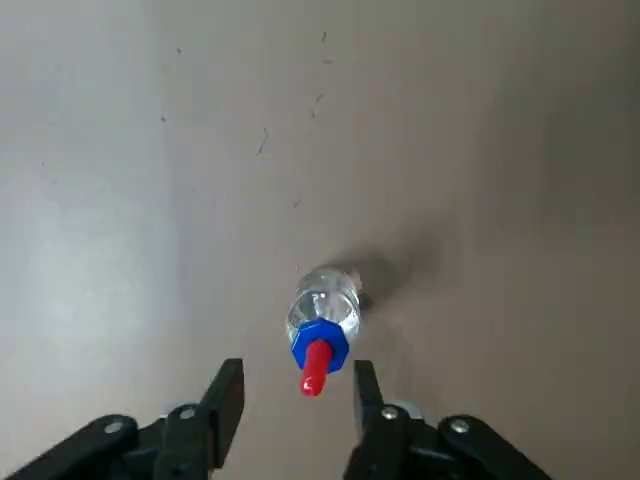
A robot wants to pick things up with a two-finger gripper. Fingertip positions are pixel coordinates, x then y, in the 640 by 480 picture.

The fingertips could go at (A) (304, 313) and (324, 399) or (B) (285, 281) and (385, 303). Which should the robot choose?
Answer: A

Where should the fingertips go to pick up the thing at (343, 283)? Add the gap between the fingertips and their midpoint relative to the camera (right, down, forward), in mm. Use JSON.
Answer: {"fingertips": [[270, 342], [368, 367]], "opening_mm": 62, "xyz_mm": [-1, 70, 237]}

